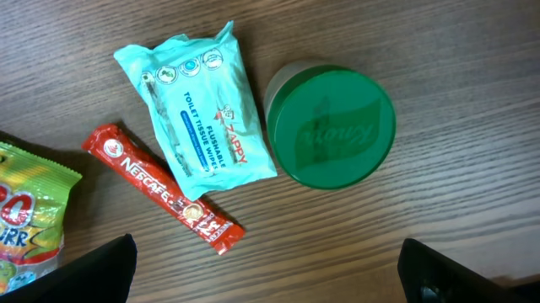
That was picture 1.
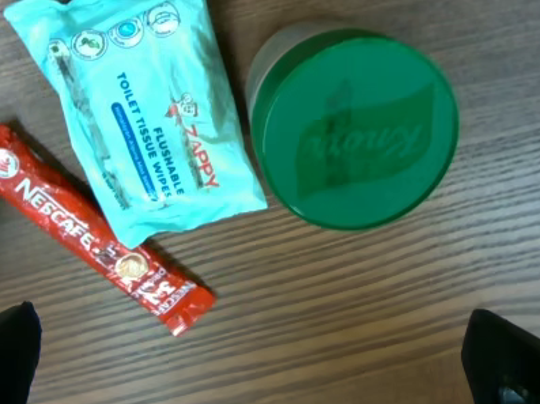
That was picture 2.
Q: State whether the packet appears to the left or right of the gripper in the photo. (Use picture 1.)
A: left
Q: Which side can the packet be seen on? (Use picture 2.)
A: left
